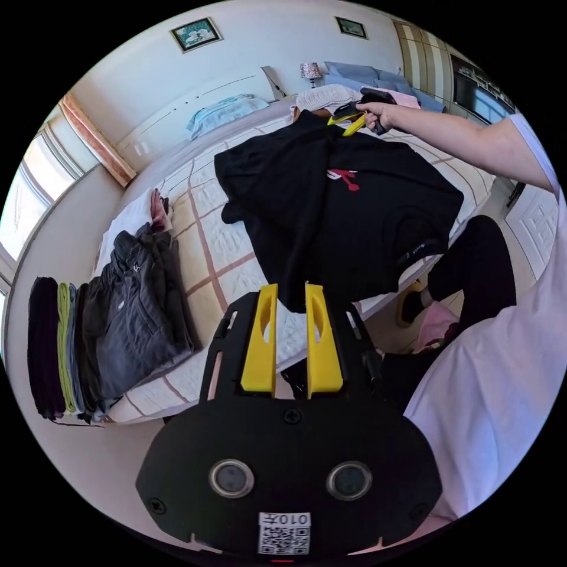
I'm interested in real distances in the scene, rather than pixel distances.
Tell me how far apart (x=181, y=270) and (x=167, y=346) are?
6.72 inches

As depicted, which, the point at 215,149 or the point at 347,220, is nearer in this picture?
the point at 347,220

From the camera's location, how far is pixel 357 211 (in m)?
0.249

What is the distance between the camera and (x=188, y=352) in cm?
20.0

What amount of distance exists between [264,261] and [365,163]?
0.331 meters

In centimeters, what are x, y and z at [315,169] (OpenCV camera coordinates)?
(6.7, -26.0, 30.0)

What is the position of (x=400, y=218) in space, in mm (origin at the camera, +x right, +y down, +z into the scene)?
(200, -122, 228)

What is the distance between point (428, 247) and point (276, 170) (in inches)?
14.42

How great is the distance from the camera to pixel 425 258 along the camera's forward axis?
0.827ft

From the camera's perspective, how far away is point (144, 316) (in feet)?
0.558

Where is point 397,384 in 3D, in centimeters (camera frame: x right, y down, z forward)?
(20.4, 17.2, 22.9)

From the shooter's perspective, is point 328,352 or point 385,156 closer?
point 328,352

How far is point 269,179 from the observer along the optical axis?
32.5 centimetres

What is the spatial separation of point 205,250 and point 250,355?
10.88 inches

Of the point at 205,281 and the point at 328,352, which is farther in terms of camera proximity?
the point at 205,281

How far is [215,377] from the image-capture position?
6.4cm

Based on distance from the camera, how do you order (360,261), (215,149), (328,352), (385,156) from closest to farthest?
(328,352) → (360,261) → (385,156) → (215,149)

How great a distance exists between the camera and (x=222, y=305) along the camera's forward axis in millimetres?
242

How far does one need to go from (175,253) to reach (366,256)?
1.175 feet

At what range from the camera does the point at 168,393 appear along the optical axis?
231mm

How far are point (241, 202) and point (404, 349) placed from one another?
83.0cm

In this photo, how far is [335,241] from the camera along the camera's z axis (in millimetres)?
240

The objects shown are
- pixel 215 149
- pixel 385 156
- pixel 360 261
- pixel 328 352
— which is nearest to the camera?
pixel 328 352
